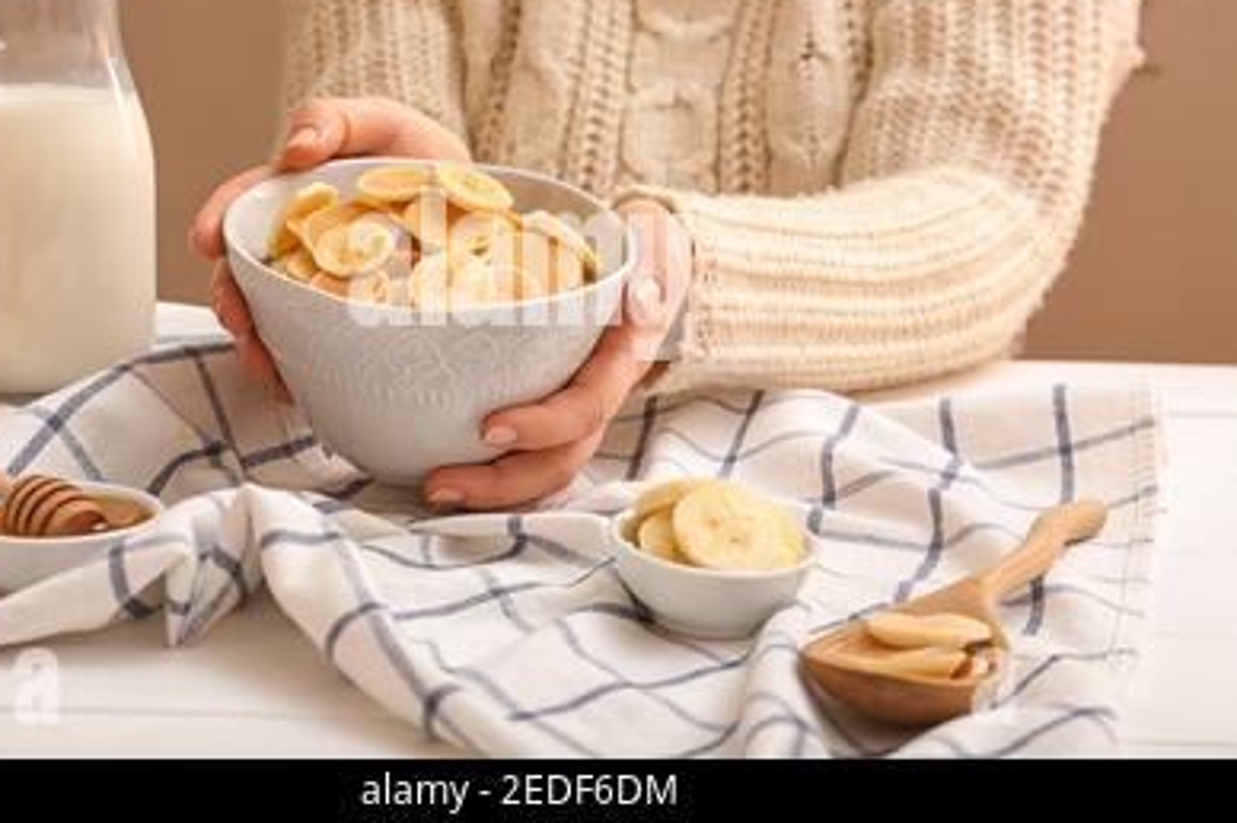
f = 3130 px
Prompt: How far is the banana slice @ <734, 531> from me, looking through this camera? Reply in plain English.
Response: The depth of the banana slice @ <734, 531> is 1.19 m.

Prompt: Tell me how far it is between the point at <345, 311> and the small white bowl @ <39, 553>. Reply in plain English.
Response: The distance of the point at <345, 311> from the small white bowl @ <39, 553> is about 0.15 m.

Prompt: Give me the depth of the wooden honey dipper. Reply in plain English.
Response: The camera is separated from the wooden honey dipper by 1.21 m.

Prompt: What's the range from the camera to the point at <527, 106>? Reply in plain English.
Response: Measured from the camera, the point at <527, 106> is 1.78 m away.

